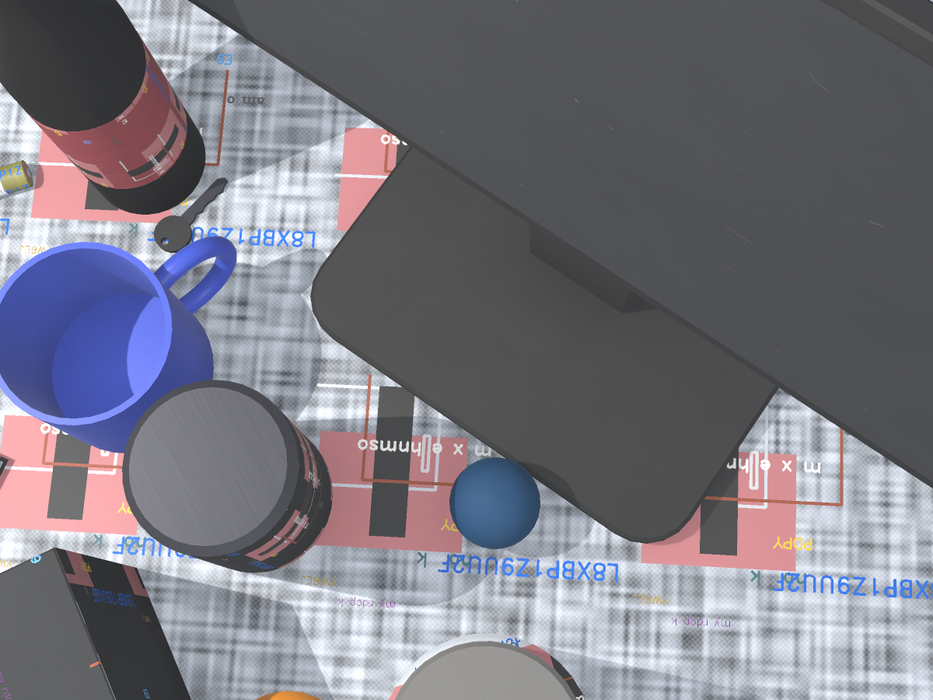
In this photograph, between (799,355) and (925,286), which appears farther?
(799,355)

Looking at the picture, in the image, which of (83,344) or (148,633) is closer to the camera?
(148,633)

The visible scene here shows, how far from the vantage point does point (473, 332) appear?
0.690 meters

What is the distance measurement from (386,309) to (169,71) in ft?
0.582

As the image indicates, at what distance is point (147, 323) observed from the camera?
0.705 m

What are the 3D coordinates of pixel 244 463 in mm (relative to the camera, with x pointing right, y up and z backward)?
(-92, -47, -579)

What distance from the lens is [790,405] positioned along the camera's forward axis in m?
0.685

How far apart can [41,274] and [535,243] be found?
0.231 m

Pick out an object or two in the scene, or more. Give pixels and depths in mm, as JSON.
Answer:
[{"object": "monitor", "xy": [659, 188], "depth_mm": 474}, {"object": "mug", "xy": [105, 335], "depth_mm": 705}]

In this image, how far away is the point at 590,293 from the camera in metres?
0.692

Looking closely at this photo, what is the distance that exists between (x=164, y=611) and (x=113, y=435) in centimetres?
9.4

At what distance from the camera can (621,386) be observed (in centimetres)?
68.1

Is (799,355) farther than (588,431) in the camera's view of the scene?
No

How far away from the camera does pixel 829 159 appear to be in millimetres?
375

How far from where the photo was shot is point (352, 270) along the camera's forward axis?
27.56 inches

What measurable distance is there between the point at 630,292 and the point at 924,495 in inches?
6.81

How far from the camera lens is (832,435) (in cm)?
68.1

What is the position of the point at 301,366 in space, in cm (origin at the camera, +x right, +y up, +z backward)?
(-8.2, -0.8, -70.1)
